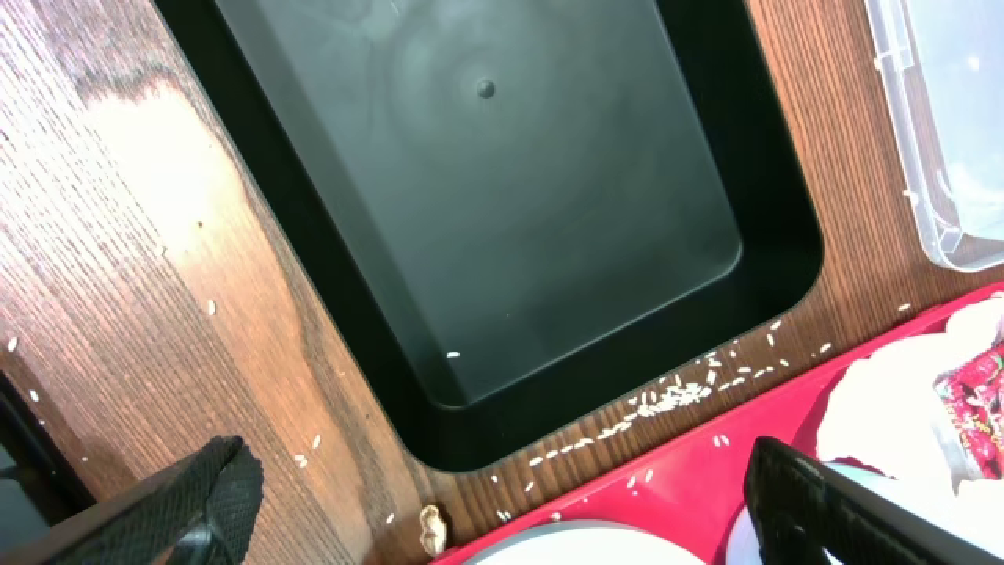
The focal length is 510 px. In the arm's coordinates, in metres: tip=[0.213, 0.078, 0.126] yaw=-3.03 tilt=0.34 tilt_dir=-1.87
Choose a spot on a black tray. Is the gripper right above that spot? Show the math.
Black tray: at (521, 162)
Spot straight below the gripper: (457, 316)
Gap right in the picture ≈ 0.028 m
Gap up in the picture ≈ 0.068 m
Picture right, in the arm's axes = (cos(yaw), sin(yaw)) = (cos(-3.03), sin(-3.03)) = (-0.994, -0.111)
Picture up, in the arm's axes = (-sin(yaw), cos(yaw)) = (0.111, -0.994)
Move = gap right * picture right + gap up * picture up = 0.028 * (-0.994, -0.111) + 0.068 * (0.111, -0.994) = (-0.020, -0.071) m
Goal = tip + move = (0.213, 0.078) + (-0.020, -0.071) = (0.193, 0.007) m
Distance to move = sqrt((-0.020)^2 + (-0.071)^2) = 0.074 m
Lined up (within 0.02 m)? 0.074 >= 0.02, so no
